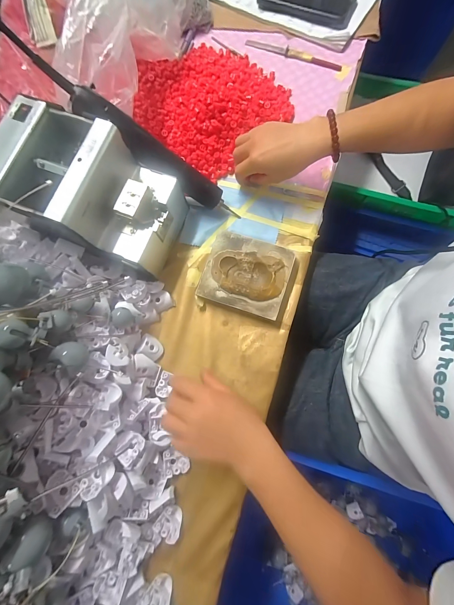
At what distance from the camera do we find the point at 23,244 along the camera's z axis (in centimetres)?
34.3

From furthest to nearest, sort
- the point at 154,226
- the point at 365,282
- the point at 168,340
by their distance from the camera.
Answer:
1. the point at 365,282
2. the point at 168,340
3. the point at 154,226

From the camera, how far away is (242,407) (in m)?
0.276

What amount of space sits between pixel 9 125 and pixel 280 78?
42.2 centimetres

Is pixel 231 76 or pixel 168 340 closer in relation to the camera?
pixel 168 340

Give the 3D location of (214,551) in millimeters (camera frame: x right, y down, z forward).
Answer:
(-15, 302, 313)

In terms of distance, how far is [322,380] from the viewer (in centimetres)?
42.2

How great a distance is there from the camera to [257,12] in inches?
19.29

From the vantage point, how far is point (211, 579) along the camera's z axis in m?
0.307

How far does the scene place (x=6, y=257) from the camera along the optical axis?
0.326m

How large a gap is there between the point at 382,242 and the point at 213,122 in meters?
0.627

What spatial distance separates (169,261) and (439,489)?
39.9 cm

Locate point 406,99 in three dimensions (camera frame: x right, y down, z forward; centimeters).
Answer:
(21.4, -24.3, 30.2)

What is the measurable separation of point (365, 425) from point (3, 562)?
16.59 inches

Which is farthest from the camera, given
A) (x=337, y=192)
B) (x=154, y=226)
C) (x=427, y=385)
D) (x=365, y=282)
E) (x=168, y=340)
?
(x=337, y=192)

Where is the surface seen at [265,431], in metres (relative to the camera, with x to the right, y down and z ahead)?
(0.040, 0.134, 0.268)

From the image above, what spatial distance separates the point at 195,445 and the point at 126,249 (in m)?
0.236

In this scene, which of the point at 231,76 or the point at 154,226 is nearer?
the point at 154,226

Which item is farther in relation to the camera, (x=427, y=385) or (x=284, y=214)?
(x=284, y=214)

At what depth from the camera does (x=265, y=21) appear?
0.481 meters

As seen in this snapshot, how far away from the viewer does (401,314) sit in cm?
32.5

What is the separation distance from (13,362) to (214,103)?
431 millimetres

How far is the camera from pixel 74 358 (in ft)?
0.856
